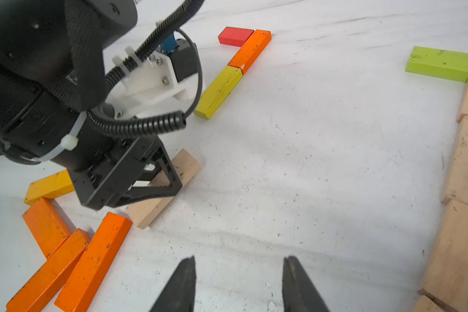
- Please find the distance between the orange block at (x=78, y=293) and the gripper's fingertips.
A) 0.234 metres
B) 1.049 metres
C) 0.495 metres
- A) 0.234 metres
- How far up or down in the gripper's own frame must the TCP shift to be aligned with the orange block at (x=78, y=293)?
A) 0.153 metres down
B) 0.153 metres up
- A) 0.153 metres down
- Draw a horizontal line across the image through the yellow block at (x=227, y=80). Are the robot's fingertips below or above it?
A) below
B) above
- A) below
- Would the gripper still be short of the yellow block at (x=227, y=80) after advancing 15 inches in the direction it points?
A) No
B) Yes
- A) No
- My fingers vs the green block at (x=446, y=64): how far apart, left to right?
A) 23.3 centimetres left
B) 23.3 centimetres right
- B) 23.3 centimetres right
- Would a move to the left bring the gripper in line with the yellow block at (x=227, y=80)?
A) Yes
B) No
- A) Yes
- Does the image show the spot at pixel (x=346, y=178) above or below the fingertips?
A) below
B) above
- B) above
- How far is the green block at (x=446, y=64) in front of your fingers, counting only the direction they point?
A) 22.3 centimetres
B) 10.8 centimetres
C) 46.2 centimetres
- A) 22.3 centimetres
